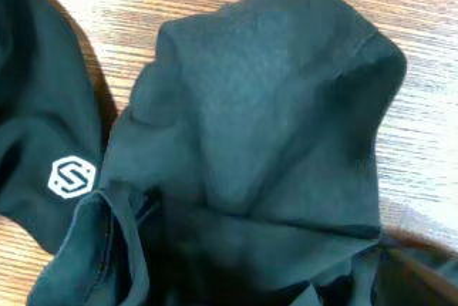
Input: Looking at the picture, what's the actual width of the logo at x=70, y=181 in millimetres?
Output: Something like 17 mm.
Input: From where this photo was taken, how far away is the logo at x=70, y=181 in millimetres?
Output: I'd estimate 180 mm.
